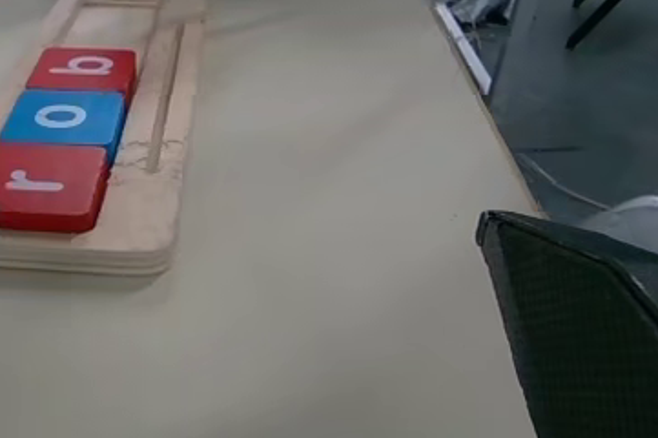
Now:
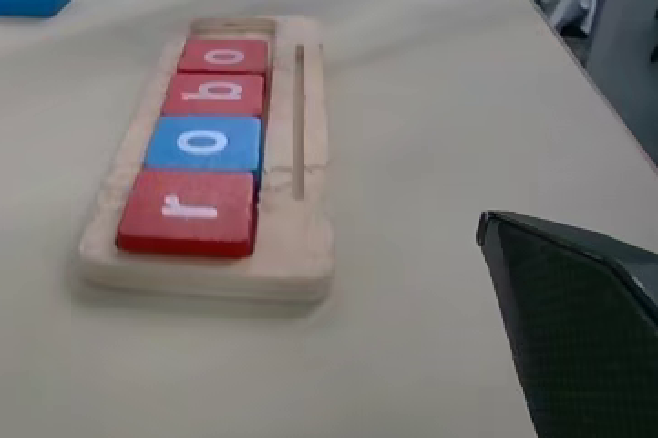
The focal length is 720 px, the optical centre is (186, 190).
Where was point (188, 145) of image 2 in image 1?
[46, 119]
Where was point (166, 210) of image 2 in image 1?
[12, 184]
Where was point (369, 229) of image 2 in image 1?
[219, 203]
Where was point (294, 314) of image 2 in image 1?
[131, 287]
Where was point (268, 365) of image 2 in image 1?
[98, 336]
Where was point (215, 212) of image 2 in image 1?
[61, 186]
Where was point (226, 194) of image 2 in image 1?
[76, 168]
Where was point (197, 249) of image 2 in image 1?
[39, 222]
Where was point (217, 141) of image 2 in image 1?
[76, 116]
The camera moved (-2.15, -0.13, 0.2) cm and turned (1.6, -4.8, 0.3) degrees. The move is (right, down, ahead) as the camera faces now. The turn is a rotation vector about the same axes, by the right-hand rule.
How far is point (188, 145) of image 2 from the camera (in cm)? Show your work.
Same point in image 1: (46, 119)
Lens distortion: small
With the camera's turn undone = (46, 119) rotated by (-1.6, 4.8, -0.3) degrees = (108, 141)
Shift in x = 108 − 188 = -80 px
Pixels from centre = 108 − 186 = -78 px
Depth = (focal length × move right − pixels from centre × move ahead) ÷ shift = (720 × (-2.15) − (-78) × 0.2) ÷ (-80) = (-1548 − (-15.6)) ÷ (-80) = -1532.4 ÷ (-80) = 19.2 cm
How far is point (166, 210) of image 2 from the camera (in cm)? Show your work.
Same point in image 1: (12, 184)
Lens distortion: small
With the camera's turn undone = (12, 184) rotated by (-1.6, 4.8, -0.3) degrees = (75, 205)
Shift in x = 75 − 166 = -91 px
Pixels from centre = 75 − 186 = -111 px
Depth = (focal length × move right − pixels from centre × move ahead) ÷ shift = (720 × (-2.15) − (-111) × 0.2) ÷ (-91) = (-1548 − (-22.2)) ÷ (-91) = -1525.8 ÷ (-91) = 16.8 cm
